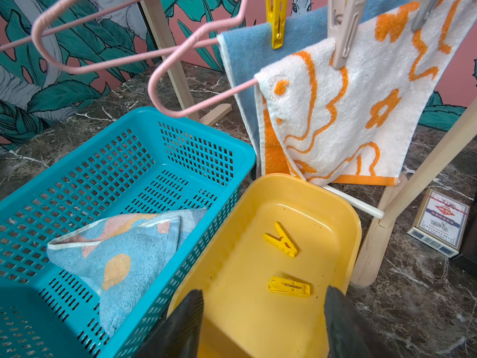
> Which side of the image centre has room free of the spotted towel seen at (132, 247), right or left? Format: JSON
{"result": "right"}
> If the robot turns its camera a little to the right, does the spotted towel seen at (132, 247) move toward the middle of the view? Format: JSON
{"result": "no"}
